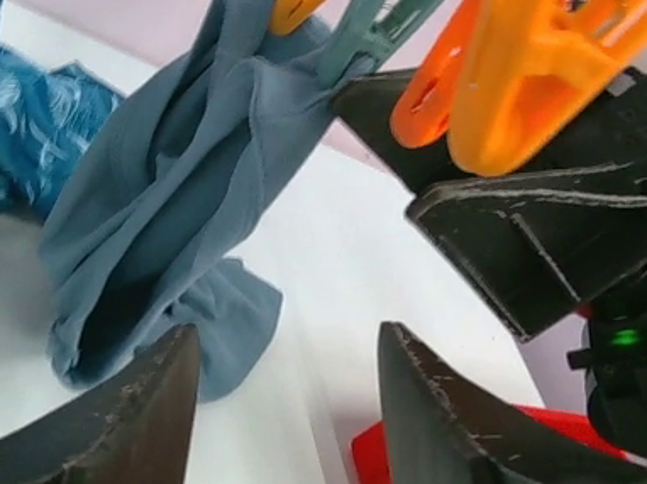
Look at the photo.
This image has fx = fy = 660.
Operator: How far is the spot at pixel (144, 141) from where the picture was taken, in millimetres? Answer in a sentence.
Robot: From the lens, the spot at pixel (144, 141) is about 335 mm away.
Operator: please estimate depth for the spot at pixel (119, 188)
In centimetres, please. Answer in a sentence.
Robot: The range from the camera to the spot at pixel (119, 188) is 35.6 cm.
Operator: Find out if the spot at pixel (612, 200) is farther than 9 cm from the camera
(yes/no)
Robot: yes
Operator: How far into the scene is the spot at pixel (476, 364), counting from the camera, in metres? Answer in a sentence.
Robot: The spot at pixel (476, 364) has a depth from the camera of 0.847 m.
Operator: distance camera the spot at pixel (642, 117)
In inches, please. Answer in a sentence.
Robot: The estimated depth of the spot at pixel (642, 117) from the camera is 7.9 in.
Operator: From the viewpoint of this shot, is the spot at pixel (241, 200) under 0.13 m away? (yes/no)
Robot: no
